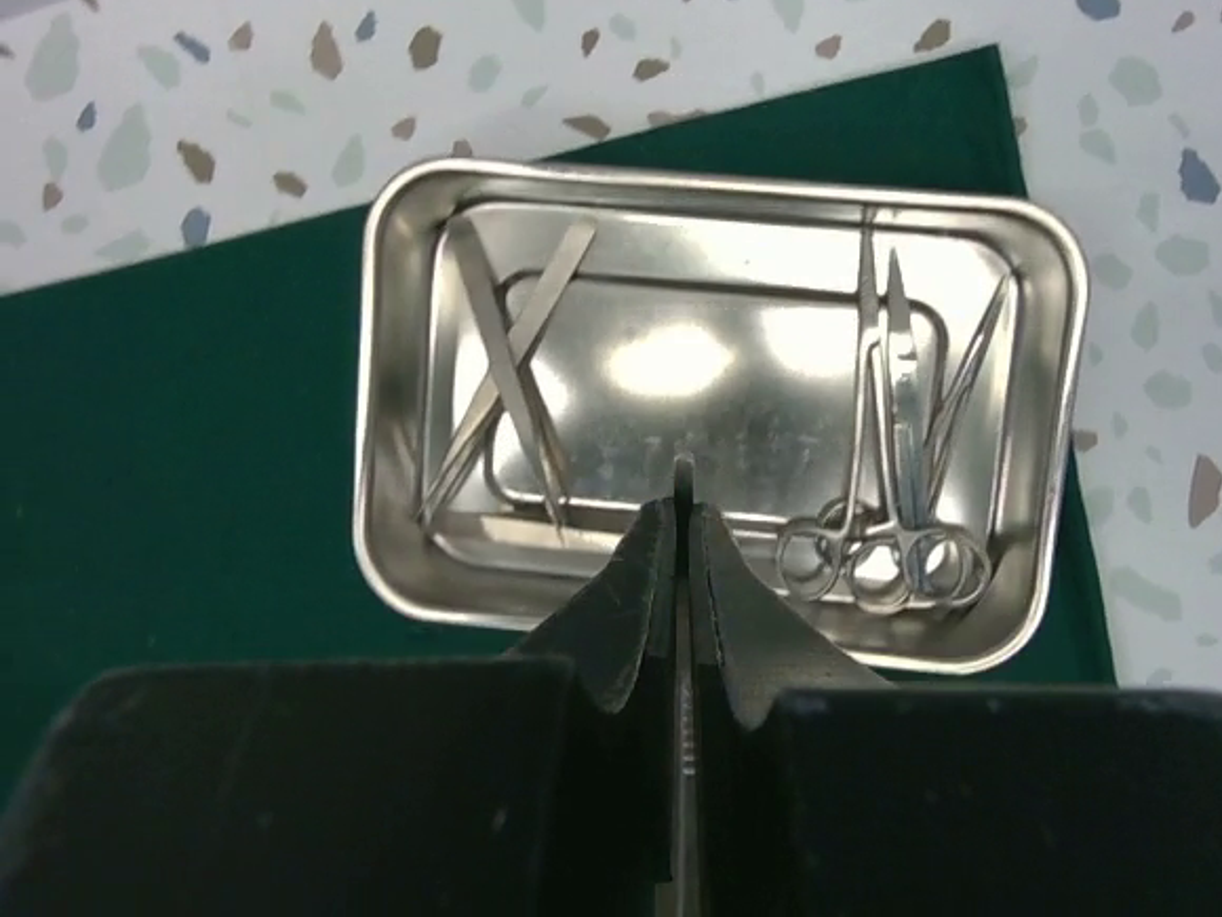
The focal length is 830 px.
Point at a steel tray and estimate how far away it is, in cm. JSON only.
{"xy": [700, 336], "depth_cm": 31.9}
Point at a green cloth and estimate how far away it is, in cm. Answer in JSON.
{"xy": [180, 391], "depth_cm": 33.5}
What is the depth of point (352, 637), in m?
0.34
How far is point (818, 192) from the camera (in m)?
0.28
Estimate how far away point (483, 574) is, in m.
0.33
